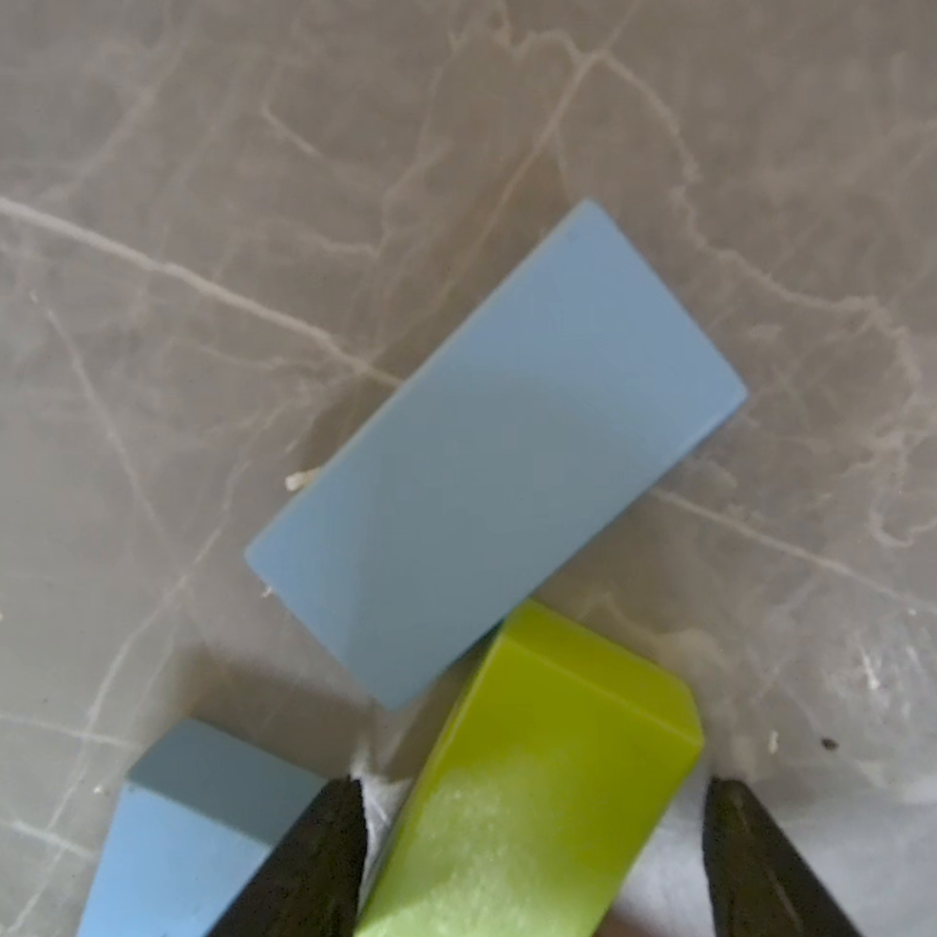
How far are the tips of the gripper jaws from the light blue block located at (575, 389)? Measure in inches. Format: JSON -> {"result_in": 2.4}
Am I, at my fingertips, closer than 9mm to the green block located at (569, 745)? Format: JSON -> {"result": false}
